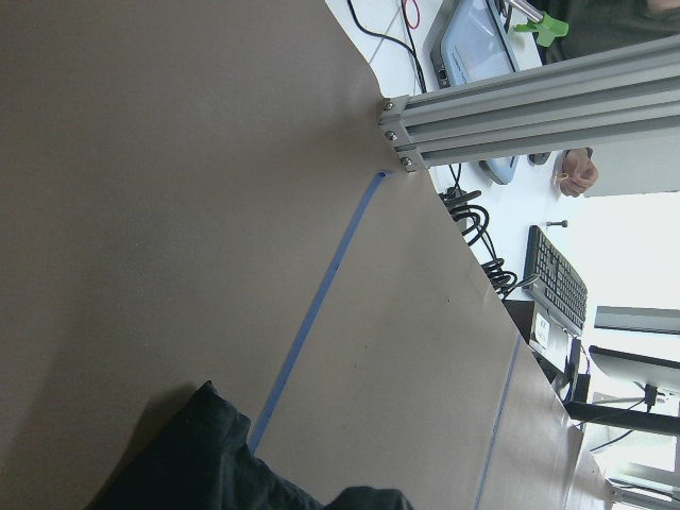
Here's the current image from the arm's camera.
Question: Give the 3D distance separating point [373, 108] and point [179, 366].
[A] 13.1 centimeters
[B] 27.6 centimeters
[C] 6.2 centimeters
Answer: B

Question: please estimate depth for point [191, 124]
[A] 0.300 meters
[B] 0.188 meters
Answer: A

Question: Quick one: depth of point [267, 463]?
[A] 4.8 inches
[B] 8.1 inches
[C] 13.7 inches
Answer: C

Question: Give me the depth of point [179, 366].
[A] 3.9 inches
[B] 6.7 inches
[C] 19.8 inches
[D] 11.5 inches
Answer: D

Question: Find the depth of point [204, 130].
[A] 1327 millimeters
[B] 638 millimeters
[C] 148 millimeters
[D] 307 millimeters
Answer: D

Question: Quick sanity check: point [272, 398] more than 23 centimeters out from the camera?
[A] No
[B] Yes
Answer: B

